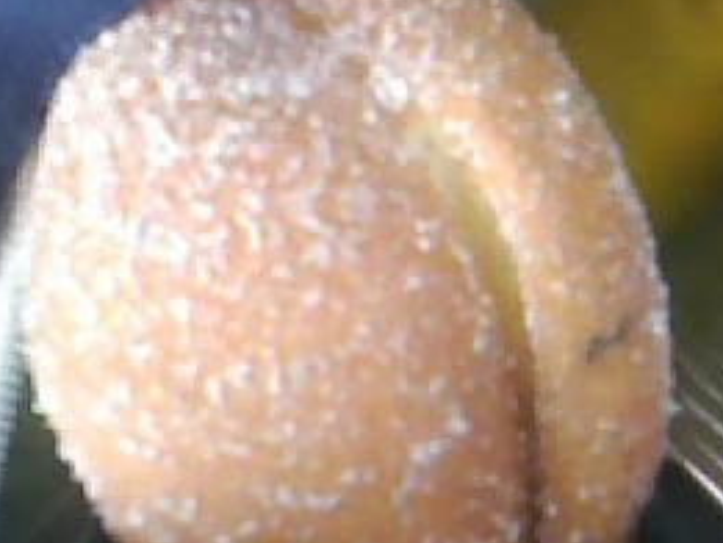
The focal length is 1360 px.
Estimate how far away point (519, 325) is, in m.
0.10
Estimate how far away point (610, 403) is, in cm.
10.6
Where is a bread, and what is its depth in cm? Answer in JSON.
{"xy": [347, 461], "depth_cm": 9.5}
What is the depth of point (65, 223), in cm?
10.2
